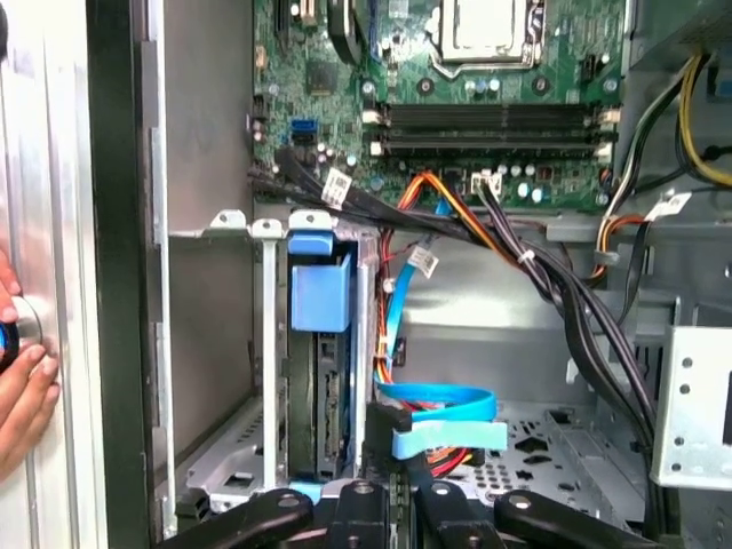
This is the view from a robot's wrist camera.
Operator: How much farther away does the spot at pixel 548,180 sit than the spot at pixel 328,249? A rough figure will do. Don't use digits.
Robot: Five inches.
Operator: How far into the scene is the disk at 321,412, counting from the camera? A rough figure will do. Don't use digits.
Robot: Eight inches.
Operator: Of the blue latch at 319,292 and the spot at pixel 372,198, which sits deeper in the scene?
Robot: The spot at pixel 372,198.
Operator: is the spot at pixel 692,461 behind the spot at pixel 251,166 depth-wise
Yes or no?
Robot: No.
Operator: So how far is the spot at pixel 152,395 from the disk at 321,412? A rough figure will do. Don't use digits.
Robot: Three inches.
Operator: Am I right that the spot at pixel 230,296 is closer to the camera than the spot at pixel 152,395, or not? Yes or no?
Robot: No.
Operator: From the spot at pixel 692,461, how far is the blue latch at 319,292? A rough figure will do. Don't use digits.
Robot: Six inches.
Operator: Estimate the distance that separates the spot at pixel 251,166 and the spot at pixel 372,198. A rough figure will do. Don't use digits.
Robot: Five inches.
